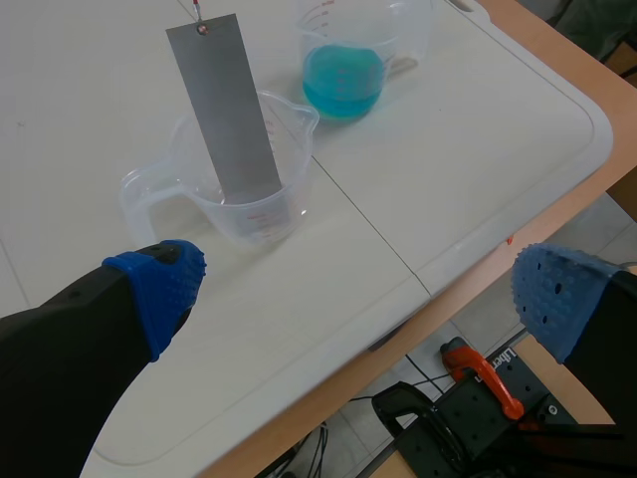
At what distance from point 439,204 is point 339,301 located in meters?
0.122

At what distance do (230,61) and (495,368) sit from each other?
444mm

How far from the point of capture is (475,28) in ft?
1.406

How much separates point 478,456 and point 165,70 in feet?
1.744

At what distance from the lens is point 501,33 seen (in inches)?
16.84

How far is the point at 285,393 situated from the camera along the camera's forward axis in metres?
0.272

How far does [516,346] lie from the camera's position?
49.5cm

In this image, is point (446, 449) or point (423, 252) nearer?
point (423, 252)

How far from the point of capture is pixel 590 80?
69.5 centimetres

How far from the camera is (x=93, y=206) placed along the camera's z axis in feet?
1.066

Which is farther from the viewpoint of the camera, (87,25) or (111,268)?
(87,25)

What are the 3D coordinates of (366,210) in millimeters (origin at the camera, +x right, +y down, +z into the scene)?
(38, -31, 332)

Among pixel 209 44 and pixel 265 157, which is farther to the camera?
pixel 265 157

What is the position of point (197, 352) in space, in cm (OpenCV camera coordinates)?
(-8.9, 7.6, 28.1)

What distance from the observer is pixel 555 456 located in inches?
13.90

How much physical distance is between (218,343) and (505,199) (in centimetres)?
26.6

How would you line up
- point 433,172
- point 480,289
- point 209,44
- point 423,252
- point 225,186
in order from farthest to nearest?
point 480,289, point 433,172, point 423,252, point 225,186, point 209,44

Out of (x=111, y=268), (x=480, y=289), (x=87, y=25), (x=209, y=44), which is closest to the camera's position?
(x=111, y=268)

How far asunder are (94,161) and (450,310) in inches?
17.63

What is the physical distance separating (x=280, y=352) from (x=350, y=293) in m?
0.069

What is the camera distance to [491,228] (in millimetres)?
328

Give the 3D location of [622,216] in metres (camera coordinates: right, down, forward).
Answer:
(1.115, -0.112, 1.436)

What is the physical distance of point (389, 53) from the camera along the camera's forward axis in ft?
1.100
